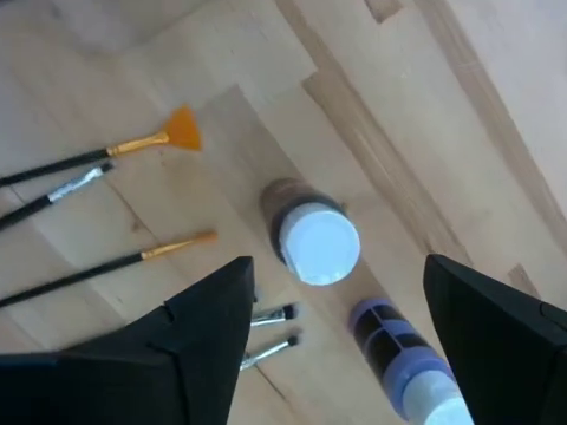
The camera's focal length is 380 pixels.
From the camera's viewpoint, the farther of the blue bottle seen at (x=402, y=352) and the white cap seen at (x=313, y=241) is the blue bottle.
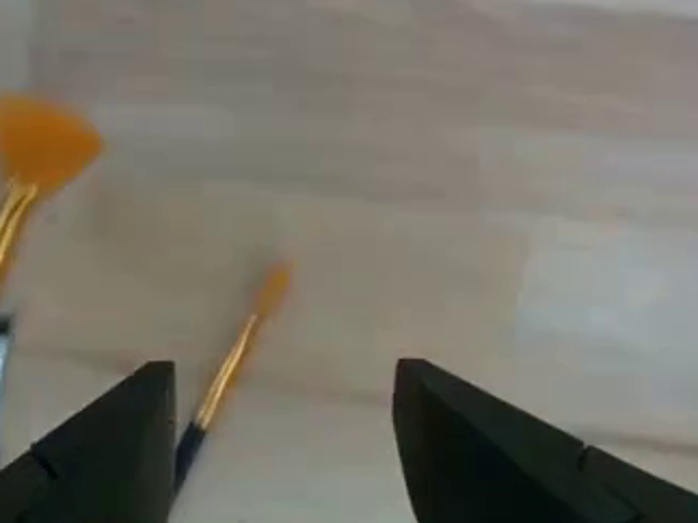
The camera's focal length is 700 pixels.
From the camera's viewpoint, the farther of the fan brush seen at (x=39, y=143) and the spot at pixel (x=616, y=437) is the spot at pixel (x=616, y=437).
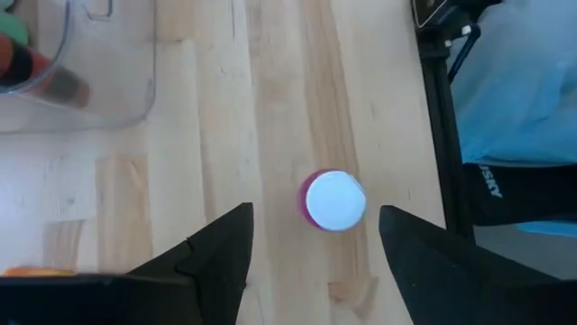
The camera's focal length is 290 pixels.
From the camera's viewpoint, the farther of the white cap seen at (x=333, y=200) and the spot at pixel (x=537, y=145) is the spot at pixel (x=537, y=145).
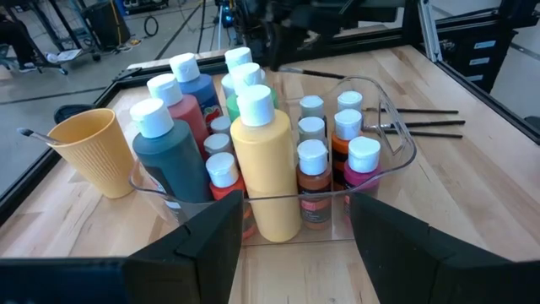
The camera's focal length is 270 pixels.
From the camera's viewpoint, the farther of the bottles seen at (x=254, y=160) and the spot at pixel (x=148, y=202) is the spot at pixel (x=148, y=202).
